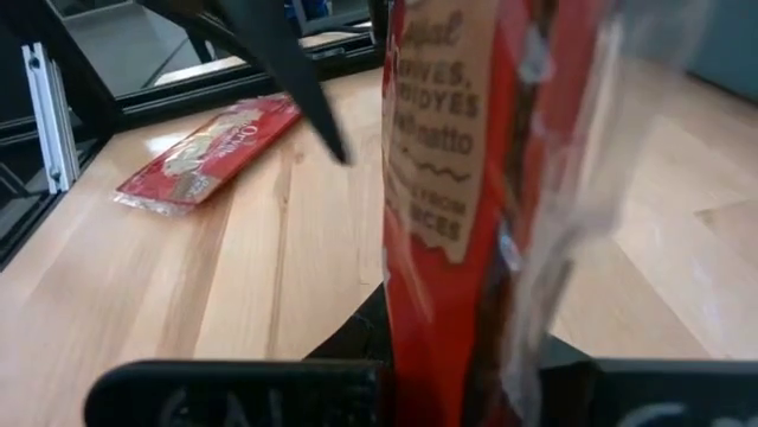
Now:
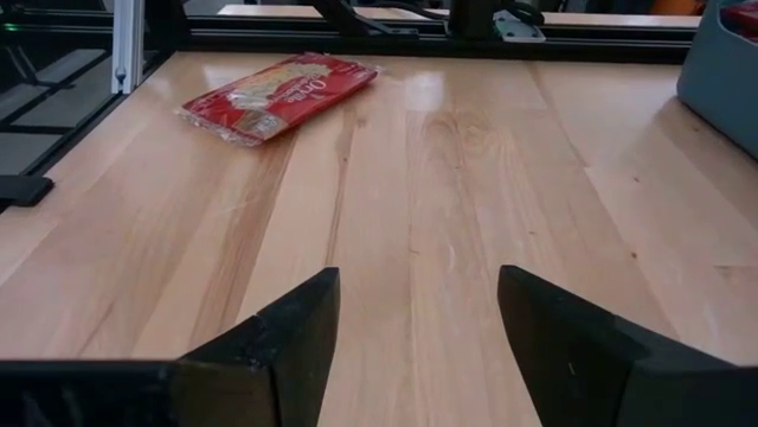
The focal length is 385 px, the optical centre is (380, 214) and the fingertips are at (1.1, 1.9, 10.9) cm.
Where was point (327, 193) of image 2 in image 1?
[269, 242]
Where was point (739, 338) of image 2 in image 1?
[738, 294]
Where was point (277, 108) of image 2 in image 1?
[209, 166]
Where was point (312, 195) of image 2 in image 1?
[253, 248]
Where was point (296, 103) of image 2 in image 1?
[228, 156]
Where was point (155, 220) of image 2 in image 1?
[93, 321]
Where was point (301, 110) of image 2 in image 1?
[233, 162]
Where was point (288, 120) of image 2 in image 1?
[221, 176]
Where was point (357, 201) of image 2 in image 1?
[300, 242]
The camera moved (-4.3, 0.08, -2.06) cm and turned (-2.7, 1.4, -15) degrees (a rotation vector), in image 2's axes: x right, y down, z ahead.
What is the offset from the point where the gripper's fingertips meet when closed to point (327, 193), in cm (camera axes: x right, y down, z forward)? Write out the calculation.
Match in image 1: (269, 242)
Lens distortion: small
Without the rotation = (269, 242) rotated by (2.7, -1.4, 15) degrees = (258, 193)
Parallax in x = 258 - 327 = -69 px
Pixels from centre = 258 - 380 = -122 px
Depth = (focal length * move right - pixels from centre * move ahead) / parallax = (385 * (-4.3) - (-122) * (-2.06)) / (-69) = (-1655.5 - 251.32) / (-69) = -1906.82 / (-69) = 27.6 cm
Right of the camera = (x - centre x) * depth / focal length = (327 - 380) * 27.6 / 385 = -3.8 cm
Down from the camera = (y - centre y) * depth / focal length = (193 - 214) * 27.6 / 385 = -1.5 cm
From the fingertips = (right, down, depth) - fingertips = (-3.8, -1.5, 27.6) - (1.1, 1.9, 10.9) = (-4.9, -3.4, 16.7) cm
Is that point where the fingertips would close? no
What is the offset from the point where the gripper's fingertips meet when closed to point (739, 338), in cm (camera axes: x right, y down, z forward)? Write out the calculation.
Match in image 1: (738, 294)
Lens distortion: small
Without the rotation = (738, 294) rotated by (2.7, -1.4, 15) degrees = (687, 359)
Parallax in x = 687 - 739 = -52 px
Pixels from centre = 687 - 380 = 307 px
Depth = (focal length * move right - pixels from centre * move ahead) / parallax = (385 * (-4.3) - 307 * (-2.06)) / (-52) = (-1655.5 - (-632.42)) / (-52) = -1023.08 / (-52) = 19.7 cm
Right of the camera ~ 18.6 cm
Down from the camera ~ 6.4 cm
From the fingertips = (right, down, depth) - fingertips = (18.6, 6.4, 19.7) - (1.1, 1.9, 10.9) = (17.5, 4.5, 8.8) cm
Is that point where the fingertips would close? no
